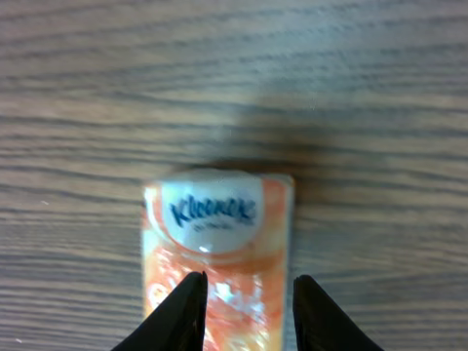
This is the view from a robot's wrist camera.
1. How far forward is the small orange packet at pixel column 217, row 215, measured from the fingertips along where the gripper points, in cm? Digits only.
1.7
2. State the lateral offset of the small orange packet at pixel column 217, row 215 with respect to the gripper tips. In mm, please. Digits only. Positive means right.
-11
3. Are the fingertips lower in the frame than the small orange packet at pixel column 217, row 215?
yes
